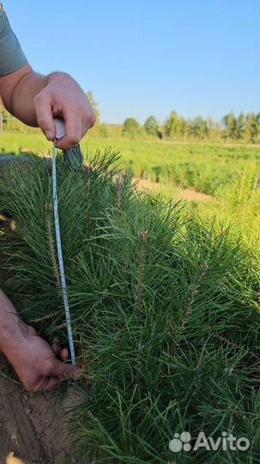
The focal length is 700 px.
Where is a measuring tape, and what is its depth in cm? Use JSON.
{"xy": [57, 238], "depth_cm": 92.4}
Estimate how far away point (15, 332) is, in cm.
89.9
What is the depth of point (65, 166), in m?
1.09
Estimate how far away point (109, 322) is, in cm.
86.4
